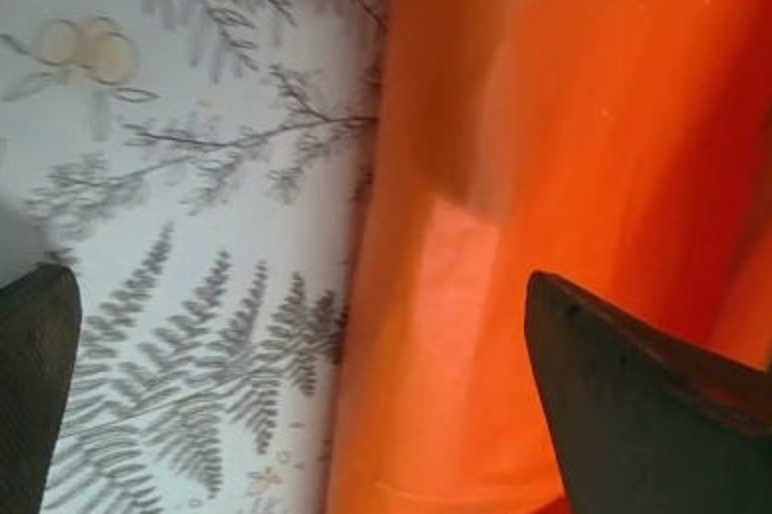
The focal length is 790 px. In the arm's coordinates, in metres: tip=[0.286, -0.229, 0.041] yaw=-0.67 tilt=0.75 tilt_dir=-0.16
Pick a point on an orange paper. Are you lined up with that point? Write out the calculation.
Orange paper: pixel (621, 5)
Going straight down, the gripper lands at: (214, 218)
Offset right in the picture ~ 0.079 m
Offset up in the picture ~ 0.041 m
Picture right, in the arm's axes = (cos(yaw), sin(yaw)) = (cos(-0.67), sin(-0.67)) = (0.784, -0.621)
Picture up, in the arm's axes = (-sin(yaw), cos(yaw)) = (0.621, 0.784)
Move = offset right * picture right + offset up * picture up = 0.079 * (0.784, -0.621) + 0.041 * (0.621, 0.784) = (0.087, -0.017) m
Goal = tip + move = (0.286, -0.229) + (0.087, -0.017) = (0.373, -0.246) m
Length of the move = sqrt(0.087**2 + (-0.017)**2) = 0.089 m
Lined up (within 0.02 m)? 0.089 >= 0.02, so no
